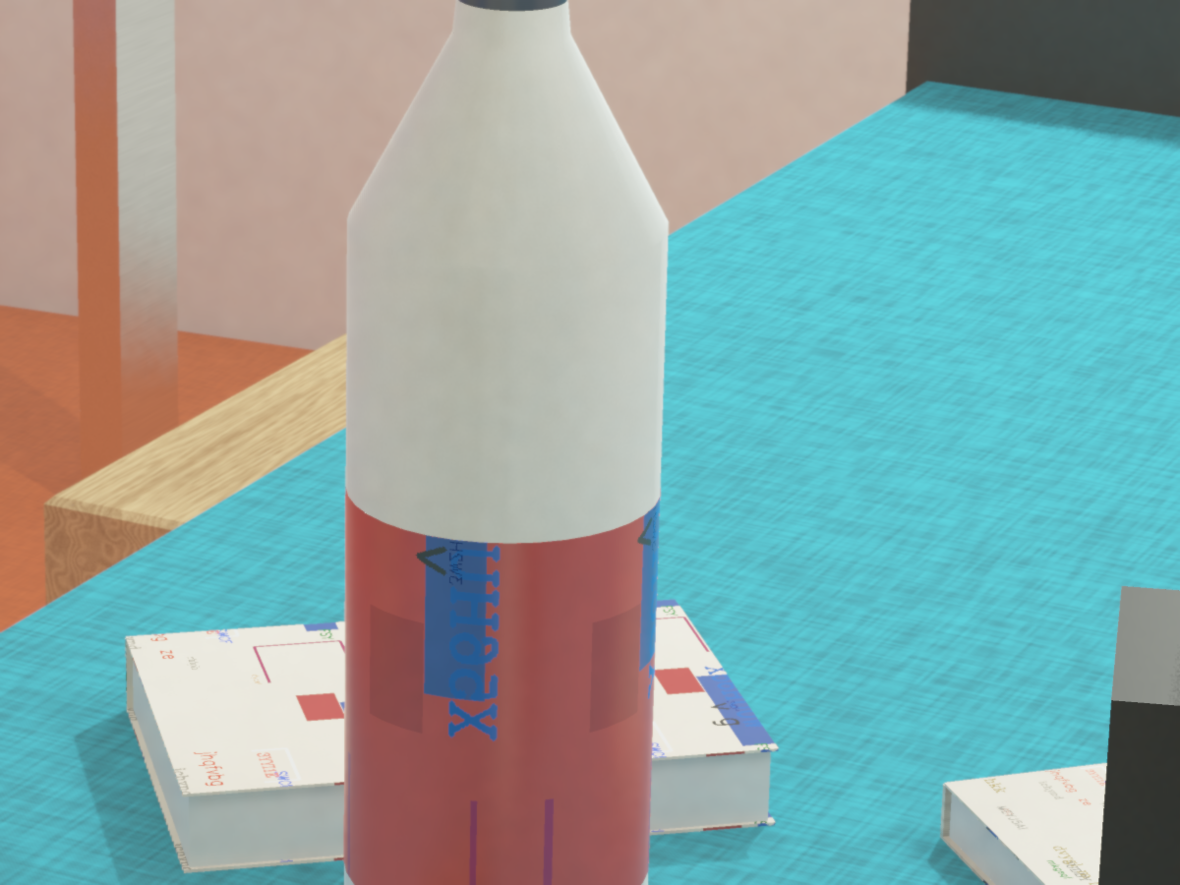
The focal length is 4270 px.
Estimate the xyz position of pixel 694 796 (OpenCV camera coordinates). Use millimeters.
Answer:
(33, 112, 1348)

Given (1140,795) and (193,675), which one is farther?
(193,675)

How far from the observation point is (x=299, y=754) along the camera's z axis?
1.33 m

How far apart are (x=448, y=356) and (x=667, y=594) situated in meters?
0.41

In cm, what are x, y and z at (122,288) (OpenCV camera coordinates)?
(-37.4, -12.3, 341.8)

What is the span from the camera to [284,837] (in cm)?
131.8

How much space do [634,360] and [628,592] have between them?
0.07 meters

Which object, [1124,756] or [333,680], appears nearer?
[1124,756]

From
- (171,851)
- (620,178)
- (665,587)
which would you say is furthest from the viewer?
(665,587)

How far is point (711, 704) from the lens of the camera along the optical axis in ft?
4.52

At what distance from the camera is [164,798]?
1361 millimetres

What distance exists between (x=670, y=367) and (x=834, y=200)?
0.27 metres

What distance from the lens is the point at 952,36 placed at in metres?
2.22

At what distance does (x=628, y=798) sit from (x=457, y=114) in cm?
20.4

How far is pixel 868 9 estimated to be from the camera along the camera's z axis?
361.0 centimetres

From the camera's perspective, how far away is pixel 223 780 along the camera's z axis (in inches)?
51.73

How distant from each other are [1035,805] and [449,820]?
0.753ft

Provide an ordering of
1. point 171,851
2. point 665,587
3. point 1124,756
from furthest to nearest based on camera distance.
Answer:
point 665,587 > point 171,851 > point 1124,756

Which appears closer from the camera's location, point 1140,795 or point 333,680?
point 1140,795

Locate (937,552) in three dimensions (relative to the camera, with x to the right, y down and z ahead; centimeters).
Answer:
(12.9, 4.1, 158.7)

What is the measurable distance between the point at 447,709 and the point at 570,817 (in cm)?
4.8

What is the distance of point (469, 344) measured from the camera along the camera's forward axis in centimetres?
113.5

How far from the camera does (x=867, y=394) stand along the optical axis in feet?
5.76
